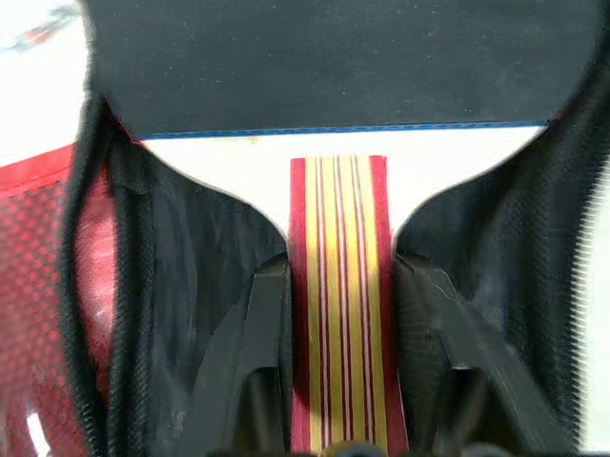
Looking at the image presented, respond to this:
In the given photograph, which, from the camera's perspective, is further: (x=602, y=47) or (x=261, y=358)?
(x=602, y=47)

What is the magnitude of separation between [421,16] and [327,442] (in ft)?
0.37

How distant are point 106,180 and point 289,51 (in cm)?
7.3

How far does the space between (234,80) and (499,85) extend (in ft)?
0.24

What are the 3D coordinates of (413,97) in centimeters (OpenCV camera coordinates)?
(3.1, -3.5, 10.1)

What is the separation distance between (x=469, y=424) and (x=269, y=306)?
0.127ft

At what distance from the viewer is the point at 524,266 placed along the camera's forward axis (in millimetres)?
109

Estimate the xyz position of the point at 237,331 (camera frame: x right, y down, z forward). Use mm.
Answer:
(-11, 18, 66)

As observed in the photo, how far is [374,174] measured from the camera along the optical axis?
0.10 meters

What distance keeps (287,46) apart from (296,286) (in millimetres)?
68

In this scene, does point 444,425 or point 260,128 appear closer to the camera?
point 444,425

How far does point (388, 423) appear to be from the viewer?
7.9cm

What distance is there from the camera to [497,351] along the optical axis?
62 mm

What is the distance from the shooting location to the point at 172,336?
0.11m

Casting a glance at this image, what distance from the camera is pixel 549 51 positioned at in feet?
0.34

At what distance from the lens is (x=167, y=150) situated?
0.10 metres

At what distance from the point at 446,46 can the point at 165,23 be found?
81 millimetres

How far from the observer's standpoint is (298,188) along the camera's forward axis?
95 mm

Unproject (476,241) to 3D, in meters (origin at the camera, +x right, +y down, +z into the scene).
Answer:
(0.054, 0.004, 0.114)

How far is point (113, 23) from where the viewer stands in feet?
0.36
